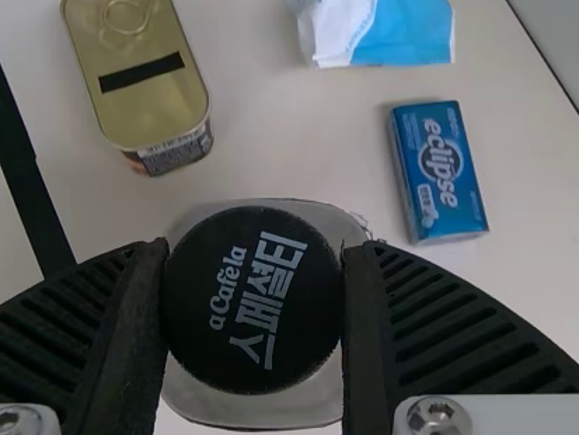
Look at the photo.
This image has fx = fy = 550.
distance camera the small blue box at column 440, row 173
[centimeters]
29.8
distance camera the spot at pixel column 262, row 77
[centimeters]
32.8
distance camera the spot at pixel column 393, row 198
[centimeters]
31.3
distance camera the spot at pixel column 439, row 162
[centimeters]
29.9
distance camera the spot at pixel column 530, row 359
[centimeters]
7.9
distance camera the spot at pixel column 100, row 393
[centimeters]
7.5
